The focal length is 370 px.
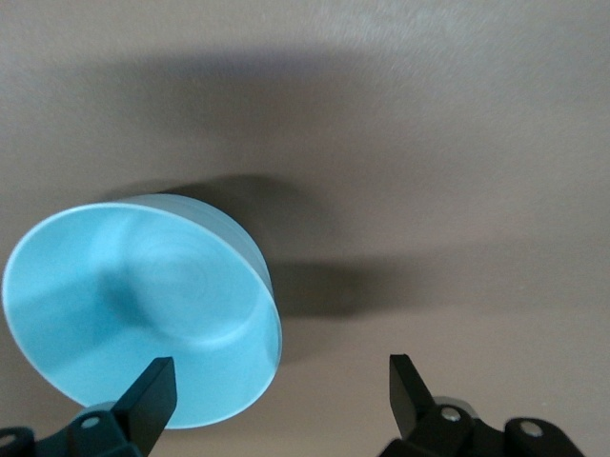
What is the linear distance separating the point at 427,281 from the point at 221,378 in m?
0.121

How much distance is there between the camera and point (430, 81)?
155 mm

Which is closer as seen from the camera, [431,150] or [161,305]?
[431,150]

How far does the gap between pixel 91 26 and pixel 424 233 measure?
0.575 feet

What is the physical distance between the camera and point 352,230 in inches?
7.28

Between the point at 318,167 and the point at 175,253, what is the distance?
0.289 feet

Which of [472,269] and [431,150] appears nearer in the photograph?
[431,150]

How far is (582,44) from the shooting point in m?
0.147

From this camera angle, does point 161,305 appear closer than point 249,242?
No

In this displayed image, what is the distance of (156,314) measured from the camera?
210 mm

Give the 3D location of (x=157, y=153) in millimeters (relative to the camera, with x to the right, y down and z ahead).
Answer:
(-71, -36, 173)

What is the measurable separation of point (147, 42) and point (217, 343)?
157 mm

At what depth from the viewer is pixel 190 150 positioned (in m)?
0.172

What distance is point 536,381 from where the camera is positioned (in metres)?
0.220

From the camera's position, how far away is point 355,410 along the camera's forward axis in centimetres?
23.7

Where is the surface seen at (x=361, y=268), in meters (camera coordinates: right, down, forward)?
(0.028, 0.020, 0.194)

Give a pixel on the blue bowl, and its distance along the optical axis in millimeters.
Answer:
[143,319], 212 millimeters

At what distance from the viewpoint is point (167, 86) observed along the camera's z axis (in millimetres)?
161
